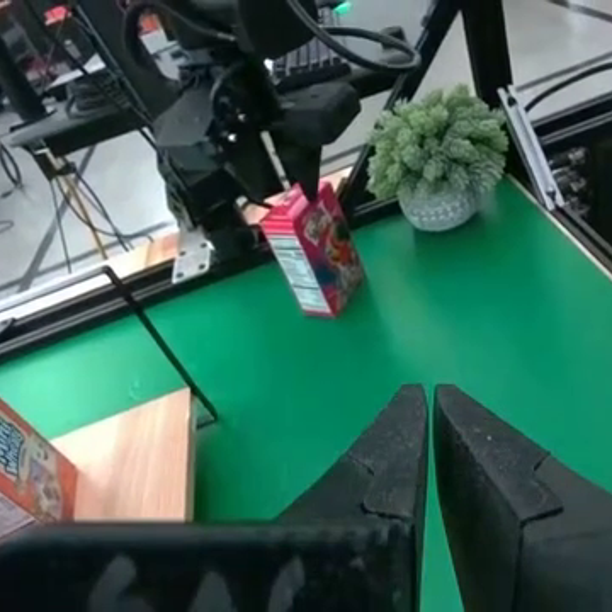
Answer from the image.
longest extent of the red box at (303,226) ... 12.6 centimetres
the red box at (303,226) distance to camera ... 51.6 centimetres
